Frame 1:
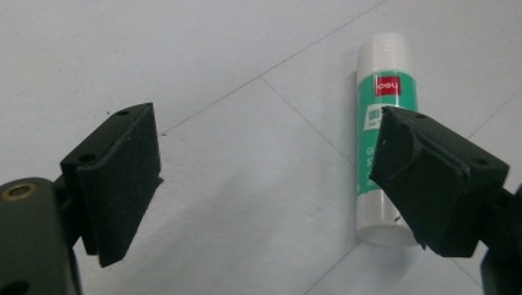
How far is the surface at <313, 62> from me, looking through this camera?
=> Approximately 6.9 in.
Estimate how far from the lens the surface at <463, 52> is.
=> Estimated at 7.3 in.
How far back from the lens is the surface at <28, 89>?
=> It's about 6.1 in away.
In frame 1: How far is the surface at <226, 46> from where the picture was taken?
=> Depth: 7.0 in.
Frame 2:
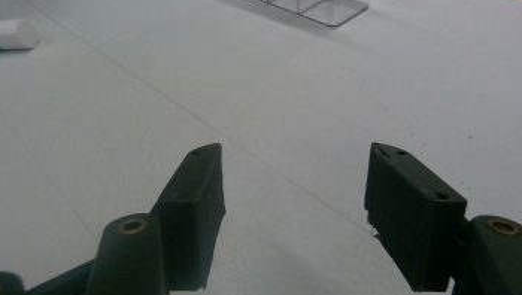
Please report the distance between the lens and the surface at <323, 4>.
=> I'd say 11.3 in.
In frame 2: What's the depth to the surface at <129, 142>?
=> The camera is 8.5 in from the surface at <129, 142>.
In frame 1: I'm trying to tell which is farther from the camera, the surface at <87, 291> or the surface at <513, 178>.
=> The surface at <513, 178>, by depth.
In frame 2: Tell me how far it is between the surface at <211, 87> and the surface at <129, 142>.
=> Roughly 2.9 in in a straight line.
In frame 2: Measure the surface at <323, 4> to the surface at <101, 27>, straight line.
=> It's about 8.7 in.
